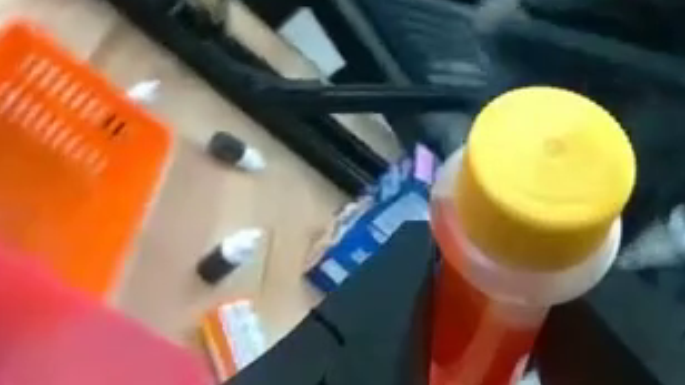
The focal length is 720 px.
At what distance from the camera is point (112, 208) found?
424 mm

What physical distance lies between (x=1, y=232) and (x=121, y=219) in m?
0.06

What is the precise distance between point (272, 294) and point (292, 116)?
20.4 centimetres

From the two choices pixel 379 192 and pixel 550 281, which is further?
pixel 379 192

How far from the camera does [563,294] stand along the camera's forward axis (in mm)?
75

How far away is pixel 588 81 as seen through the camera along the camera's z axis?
16.8 cm

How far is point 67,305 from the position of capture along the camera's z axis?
32.6cm

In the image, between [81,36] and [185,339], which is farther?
[81,36]

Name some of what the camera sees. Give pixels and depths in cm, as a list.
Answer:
- orange tray [34,145]: 44.6 cm
- yellow cap [548,170]: 6.4 cm

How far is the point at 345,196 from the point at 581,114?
0.64m

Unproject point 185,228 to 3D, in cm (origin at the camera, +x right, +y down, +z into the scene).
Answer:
(-10.5, 2.3, 50.9)

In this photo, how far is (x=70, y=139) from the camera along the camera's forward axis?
45.0 centimetres

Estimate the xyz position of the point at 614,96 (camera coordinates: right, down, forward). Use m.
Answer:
(0.066, -0.023, 0.167)

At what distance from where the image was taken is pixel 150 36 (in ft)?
2.02

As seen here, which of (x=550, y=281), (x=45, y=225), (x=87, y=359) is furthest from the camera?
(x=45, y=225)

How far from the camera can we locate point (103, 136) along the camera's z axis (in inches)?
17.70

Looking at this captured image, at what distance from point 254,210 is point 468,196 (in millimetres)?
518

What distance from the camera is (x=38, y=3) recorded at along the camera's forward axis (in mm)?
540
